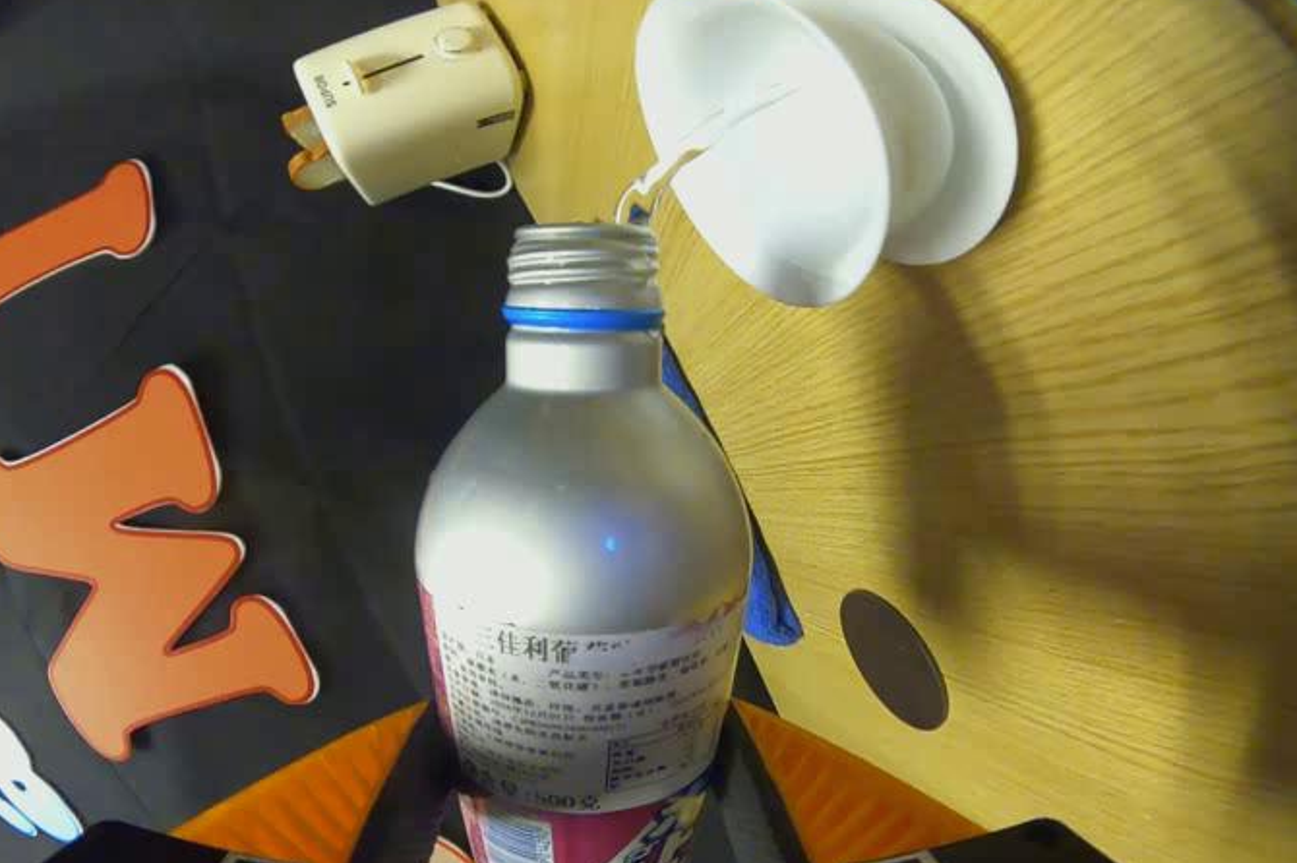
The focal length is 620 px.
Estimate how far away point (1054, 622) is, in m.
0.168
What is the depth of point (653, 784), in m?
0.101
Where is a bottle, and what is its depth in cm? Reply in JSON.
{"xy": [581, 535], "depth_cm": 8.9}
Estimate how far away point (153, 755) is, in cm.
45.9
